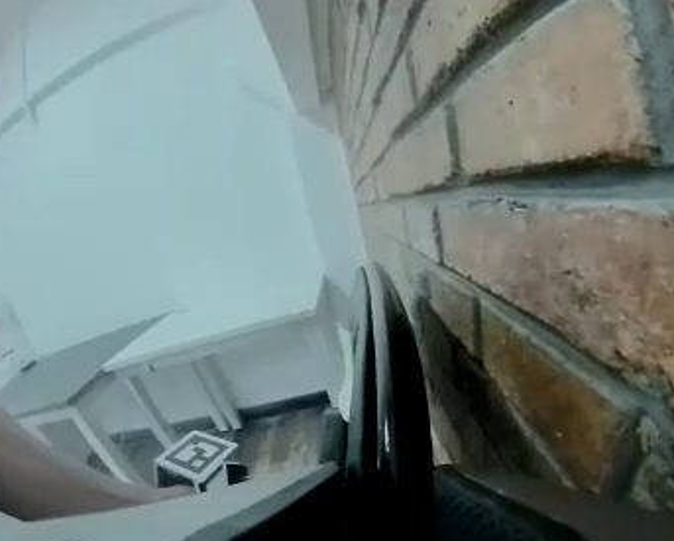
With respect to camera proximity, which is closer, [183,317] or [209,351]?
[209,351]

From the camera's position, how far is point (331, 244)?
4.025 ft

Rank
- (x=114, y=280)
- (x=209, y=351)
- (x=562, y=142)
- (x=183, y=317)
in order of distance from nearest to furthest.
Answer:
(x=562, y=142) < (x=209, y=351) < (x=183, y=317) < (x=114, y=280)

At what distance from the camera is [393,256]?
0.45 meters

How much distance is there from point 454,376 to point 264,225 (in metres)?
1.16

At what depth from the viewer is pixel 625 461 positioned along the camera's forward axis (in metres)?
0.05

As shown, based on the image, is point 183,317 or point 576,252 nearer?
point 576,252

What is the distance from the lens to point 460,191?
155 millimetres

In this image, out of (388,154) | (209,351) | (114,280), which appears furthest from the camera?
(114,280)

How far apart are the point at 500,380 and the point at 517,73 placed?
0.477 feet

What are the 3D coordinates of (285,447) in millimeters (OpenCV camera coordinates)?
(-277, 860, 1314)

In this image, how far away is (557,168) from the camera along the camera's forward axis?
0.07 meters

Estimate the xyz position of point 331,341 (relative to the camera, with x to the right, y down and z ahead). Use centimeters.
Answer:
(-2.1, 21.9, 90.8)

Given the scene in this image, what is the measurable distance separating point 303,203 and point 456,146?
44.70 inches

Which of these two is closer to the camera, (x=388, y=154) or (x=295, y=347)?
(x=388, y=154)

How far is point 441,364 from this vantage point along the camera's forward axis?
10.62 inches

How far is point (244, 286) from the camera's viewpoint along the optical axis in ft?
4.42

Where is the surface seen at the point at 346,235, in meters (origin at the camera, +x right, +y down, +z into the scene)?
(0.038, -0.143, 1.210)

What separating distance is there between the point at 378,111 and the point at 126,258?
1.49 m

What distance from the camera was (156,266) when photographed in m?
1.36

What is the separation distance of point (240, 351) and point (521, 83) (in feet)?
5.14

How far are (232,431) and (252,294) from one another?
90.5cm

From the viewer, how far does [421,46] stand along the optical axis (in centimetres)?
15.9
